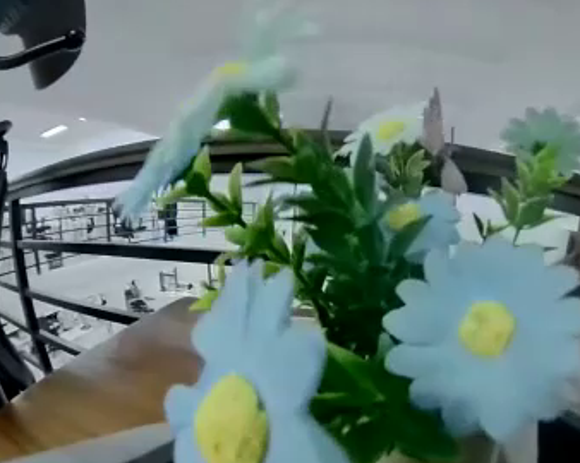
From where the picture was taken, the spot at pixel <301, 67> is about 418.3 centimeters away.
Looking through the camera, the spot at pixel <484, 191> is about 36.8 centimeters away.
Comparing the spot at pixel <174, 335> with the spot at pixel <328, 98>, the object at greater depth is the spot at pixel <328, 98>.
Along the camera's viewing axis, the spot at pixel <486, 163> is 35.3 centimeters out.
